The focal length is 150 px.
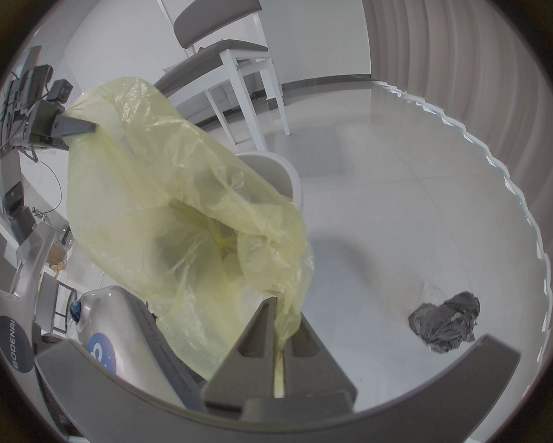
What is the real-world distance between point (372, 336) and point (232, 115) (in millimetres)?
1811

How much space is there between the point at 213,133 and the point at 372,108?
4.023 feet

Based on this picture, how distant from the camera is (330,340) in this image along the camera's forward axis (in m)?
0.239

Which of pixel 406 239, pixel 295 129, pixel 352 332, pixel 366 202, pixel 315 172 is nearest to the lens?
pixel 352 332

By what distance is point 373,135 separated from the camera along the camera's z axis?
56.3cm

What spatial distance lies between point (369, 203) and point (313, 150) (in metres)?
0.339

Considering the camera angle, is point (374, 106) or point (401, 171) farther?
point (374, 106)

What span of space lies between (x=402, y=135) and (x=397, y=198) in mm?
444

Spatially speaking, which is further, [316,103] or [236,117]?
[236,117]

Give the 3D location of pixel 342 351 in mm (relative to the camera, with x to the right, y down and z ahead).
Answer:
(128, 251, 221)

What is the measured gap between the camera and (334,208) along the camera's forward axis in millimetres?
407

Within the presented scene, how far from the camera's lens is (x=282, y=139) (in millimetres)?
706

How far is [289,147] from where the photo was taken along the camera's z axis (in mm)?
645

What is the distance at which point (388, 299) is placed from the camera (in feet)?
0.812

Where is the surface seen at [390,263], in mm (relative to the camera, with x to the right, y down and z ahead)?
(259, 95, 285)

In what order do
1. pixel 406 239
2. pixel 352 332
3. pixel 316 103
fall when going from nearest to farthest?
pixel 352 332, pixel 406 239, pixel 316 103

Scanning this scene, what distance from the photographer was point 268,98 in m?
0.999

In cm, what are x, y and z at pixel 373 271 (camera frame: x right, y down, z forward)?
(21.6, 11.0, 29.0)

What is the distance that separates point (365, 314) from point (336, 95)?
1505 millimetres

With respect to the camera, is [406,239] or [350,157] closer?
[406,239]

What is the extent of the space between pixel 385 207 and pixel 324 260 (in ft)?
0.765

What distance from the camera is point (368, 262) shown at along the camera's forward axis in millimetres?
303

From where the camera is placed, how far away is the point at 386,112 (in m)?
0.679
